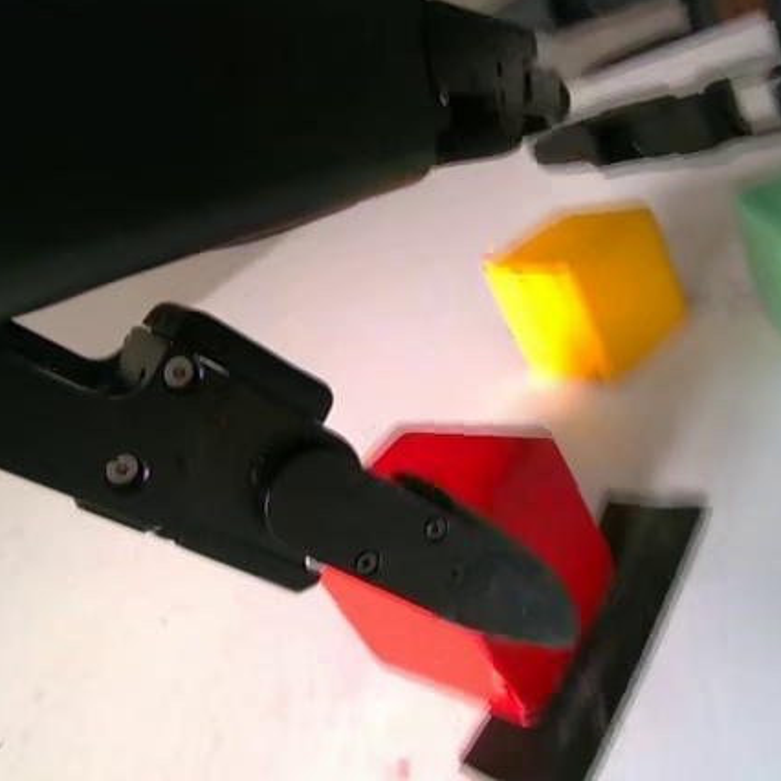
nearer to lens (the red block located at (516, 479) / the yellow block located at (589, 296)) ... the red block
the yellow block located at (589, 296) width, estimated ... 6 cm
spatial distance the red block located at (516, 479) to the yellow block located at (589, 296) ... 10 cm
